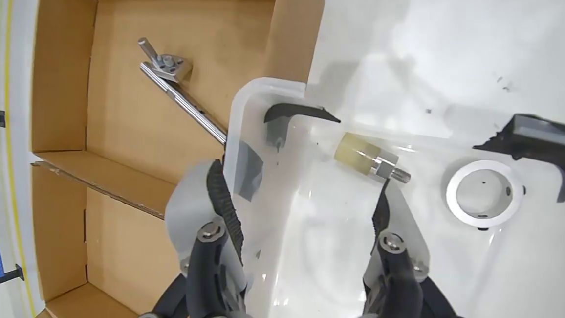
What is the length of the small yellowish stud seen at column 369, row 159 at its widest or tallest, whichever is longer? The physical length of the small yellowish stud seen at column 369, row 159 comes to roughly 62 mm.
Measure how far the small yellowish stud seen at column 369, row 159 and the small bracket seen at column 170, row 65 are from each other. Measured in 3D, the distance from the small yellowish stud seen at column 369, row 159 to the small bracket seen at column 170, row 65 is 223 mm.
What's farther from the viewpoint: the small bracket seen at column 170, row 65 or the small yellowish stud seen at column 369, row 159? Depth comparison of the small bracket seen at column 170, row 65 and the small yellowish stud seen at column 369, row 159: the farther is the small bracket.
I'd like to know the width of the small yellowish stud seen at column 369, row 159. Width-wise, the small yellowish stud seen at column 369, row 159 comes in at 23 mm.
